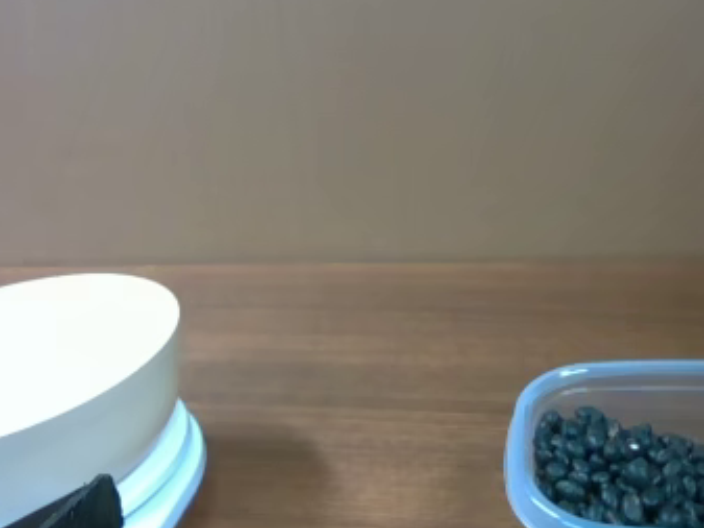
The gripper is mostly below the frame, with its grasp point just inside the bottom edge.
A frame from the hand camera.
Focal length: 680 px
(1) Sideways, where's the bowl at (1, 399) compared to the fingertips?
Solution: 0.248 meters to the left, roughly.
(2) how far is the bowl at (1, 399) in front of gripper along the direction its pointing
Solution: Approximately 0.232 meters.
